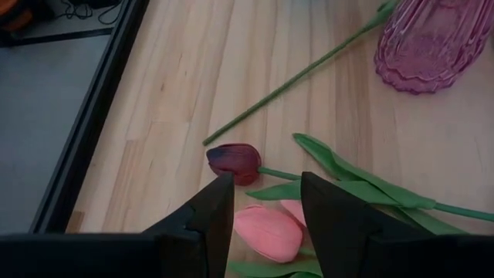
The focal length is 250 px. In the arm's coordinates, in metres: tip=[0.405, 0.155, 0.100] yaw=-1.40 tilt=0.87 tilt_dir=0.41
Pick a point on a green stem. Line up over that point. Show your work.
Green stem: pixel (263, 170)
Where the gripper would land: (293, 218)
Error right in the picture ~ -0.021 m
Error up in the picture ~ 0.041 m
Picture right, in the arm's axes = (cos(yaw), sin(yaw)) = (cos(-1.40), sin(-1.40)) = (0.170, -0.985)
Picture up, in the arm's axes = (-sin(yaw), cos(yaw)) = (0.985, 0.170)
Move = error right * picture right + error up * picture up = -0.021 * (0.170, -0.985) + 0.041 * (0.985, 0.170) = (0.037, 0.028) m
Target = tip + move = (0.405, 0.155) + (0.037, 0.028) = (0.442, 0.183) m
Distance to move = sqrt(0.037**2 + 0.028**2) = 0.046 m
Lined up already (within 0.02 m)? 0.046 >= 0.02, so no
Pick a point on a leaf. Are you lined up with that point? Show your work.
Leaf: pixel (309, 263)
Where the gripper would land: (293, 218)
Error right in the picture ~ 0.007 m
Error up in the picture ~ -0.029 m
Picture right, in the arm's axes = (cos(yaw), sin(yaw)) = (cos(-1.40), sin(-1.40)) = (0.170, -0.985)
Picture up, in the arm's axes = (-sin(yaw), cos(yaw)) = (0.985, 0.170)
Move = error right * picture right + error up * picture up = 0.007 * (0.170, -0.985) + (-0.029) * (0.985, 0.170) = (-0.027, -0.012) m
Target = tip + move = (0.405, 0.155) + (-0.027, -0.012) = (0.378, 0.143) m
Distance to move = sqrt((-0.027)**2 + (-0.012)**2) = 0.030 m
Lined up (within 0.02 m)? 0.030 >= 0.02, so no
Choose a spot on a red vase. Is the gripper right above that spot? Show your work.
Red vase: pixel (434, 35)
Where the gripper would land: (293, 218)
Error right in the picture ~ 0.112 m
Error up in the picture ~ 0.110 m
Picture right, in the arm's axes = (cos(yaw), sin(yaw)) = (cos(-1.40), sin(-1.40)) = (0.170, -0.985)
Picture up, in the arm's axes = (-sin(yaw), cos(yaw)) = (0.985, 0.170)
Move = error right * picture right + error up * picture up = 0.112 * (0.170, -0.985) + 0.110 * (0.985, 0.170) = (0.127, -0.092) m
Target = tip + move = (0.405, 0.155) + (0.127, -0.092) = (0.532, 0.063) m
Distance to move = sqrt(0.127**2 + (-0.092)**2) = 0.157 m
Lined up (within 0.02 m)? 0.157 >= 0.02, so no
